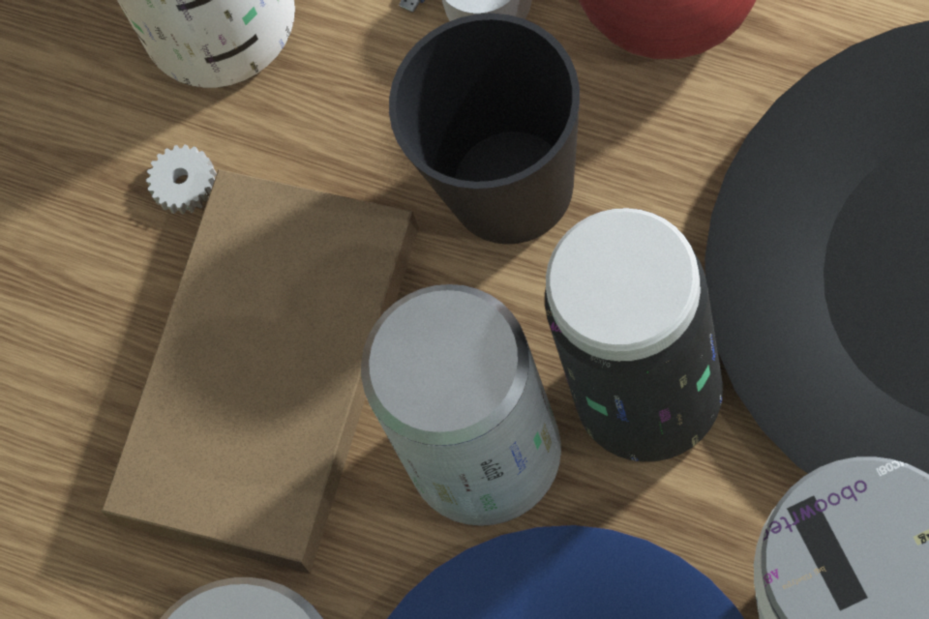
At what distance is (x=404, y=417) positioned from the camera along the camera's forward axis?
995 mm

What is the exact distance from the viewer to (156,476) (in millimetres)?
1110

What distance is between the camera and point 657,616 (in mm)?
1068

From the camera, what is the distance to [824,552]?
0.960 m

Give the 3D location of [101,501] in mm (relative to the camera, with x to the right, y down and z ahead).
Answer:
(-158, 84, 1132)

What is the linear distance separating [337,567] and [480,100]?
8.38 inches

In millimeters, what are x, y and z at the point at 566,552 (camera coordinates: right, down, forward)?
(42, 101, 1080)

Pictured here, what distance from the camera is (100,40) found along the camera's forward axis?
1213 millimetres

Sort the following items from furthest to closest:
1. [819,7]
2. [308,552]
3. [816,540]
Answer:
[819,7], [308,552], [816,540]

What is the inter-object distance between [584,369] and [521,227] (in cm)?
13.6

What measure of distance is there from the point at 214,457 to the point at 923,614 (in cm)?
32.2

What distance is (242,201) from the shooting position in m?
1.150

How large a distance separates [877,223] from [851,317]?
45 millimetres

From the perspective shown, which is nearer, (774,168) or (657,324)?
(657,324)

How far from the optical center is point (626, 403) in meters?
1.025

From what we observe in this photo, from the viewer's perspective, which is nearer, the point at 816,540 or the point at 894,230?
the point at 816,540

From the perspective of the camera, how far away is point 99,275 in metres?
1.170
